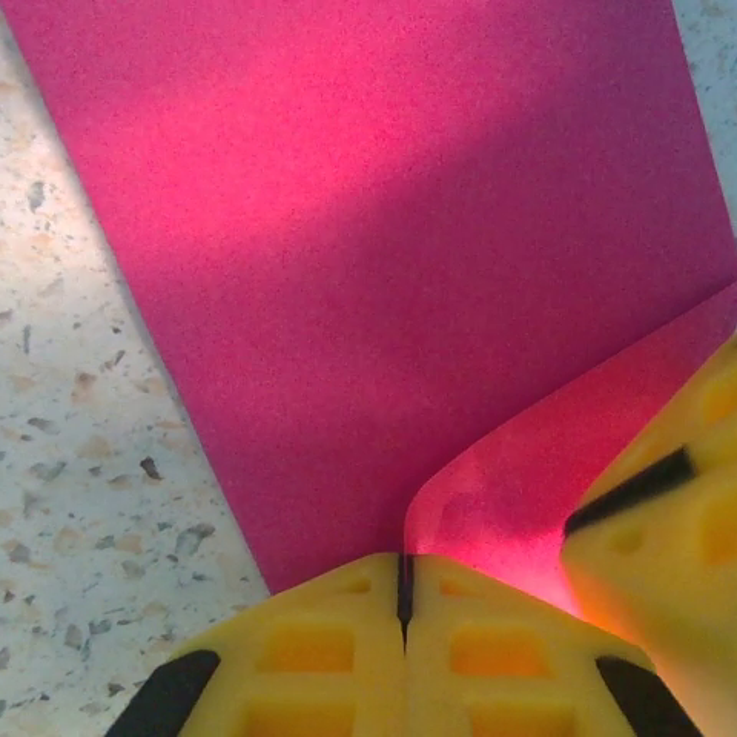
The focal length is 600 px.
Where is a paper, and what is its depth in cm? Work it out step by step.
Pixel: (387, 218)
Opposite edges: (137, 303), (682, 56)
Apparent span = √((682 - 137)² + (303 - 56)²) = 598 px
Real span ≈ 9.5 cm
Depth = focal length × real span / apparent span = 600 × 9.5 / 598 = 9.5 cm
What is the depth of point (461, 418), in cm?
9.5
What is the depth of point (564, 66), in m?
0.09
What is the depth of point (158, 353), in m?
0.08
